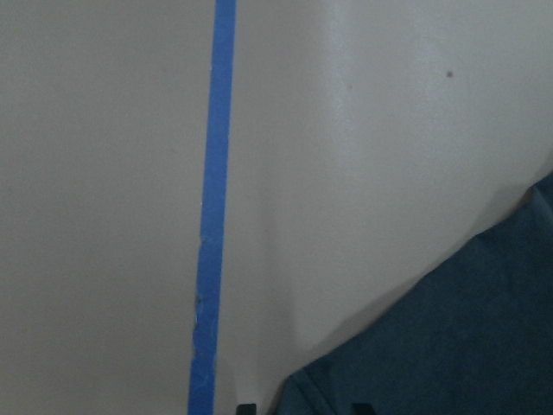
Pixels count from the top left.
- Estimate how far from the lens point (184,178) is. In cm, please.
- 17.5cm
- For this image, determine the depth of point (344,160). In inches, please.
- 7.6in
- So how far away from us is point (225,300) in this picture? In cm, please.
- 16.8cm
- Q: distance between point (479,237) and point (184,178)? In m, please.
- 0.145m
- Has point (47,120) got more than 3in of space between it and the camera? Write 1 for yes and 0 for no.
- 1
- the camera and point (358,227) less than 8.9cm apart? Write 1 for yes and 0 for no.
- 0
